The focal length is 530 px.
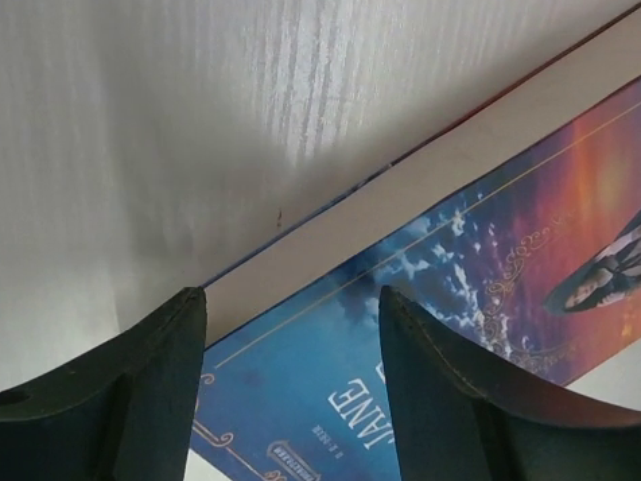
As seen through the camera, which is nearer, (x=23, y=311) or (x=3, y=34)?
(x=3, y=34)

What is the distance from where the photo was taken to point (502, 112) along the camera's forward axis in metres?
0.163

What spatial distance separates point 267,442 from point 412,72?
126 mm

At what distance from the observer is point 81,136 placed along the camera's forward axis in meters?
0.124

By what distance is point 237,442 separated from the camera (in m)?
0.170

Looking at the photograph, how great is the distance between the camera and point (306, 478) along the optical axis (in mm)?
198

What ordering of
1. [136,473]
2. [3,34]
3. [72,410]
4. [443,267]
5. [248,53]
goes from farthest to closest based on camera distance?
[443,267] > [248,53] > [3,34] > [136,473] > [72,410]

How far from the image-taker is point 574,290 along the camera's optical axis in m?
0.197

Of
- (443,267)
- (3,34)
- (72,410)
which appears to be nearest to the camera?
(72,410)

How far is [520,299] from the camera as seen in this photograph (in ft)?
0.614

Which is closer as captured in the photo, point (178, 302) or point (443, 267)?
point (178, 302)

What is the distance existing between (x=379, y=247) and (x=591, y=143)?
0.069 metres

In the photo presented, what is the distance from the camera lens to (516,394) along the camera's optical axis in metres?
0.077

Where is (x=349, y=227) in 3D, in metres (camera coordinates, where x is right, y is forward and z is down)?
(0.008, 0.155, -0.004)

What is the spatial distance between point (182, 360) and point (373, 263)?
2.39 inches

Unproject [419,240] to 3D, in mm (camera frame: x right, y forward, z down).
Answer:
(28, 152, 0)

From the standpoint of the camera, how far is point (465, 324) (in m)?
0.183

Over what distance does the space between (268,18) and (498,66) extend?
7.5 centimetres

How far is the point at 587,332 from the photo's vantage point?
0.722 ft

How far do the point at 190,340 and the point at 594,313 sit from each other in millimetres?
164

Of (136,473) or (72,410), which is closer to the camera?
(72,410)

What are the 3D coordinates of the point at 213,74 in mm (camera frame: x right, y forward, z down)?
(-27, 129, -41)

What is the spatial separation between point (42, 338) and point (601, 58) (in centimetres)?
18.7
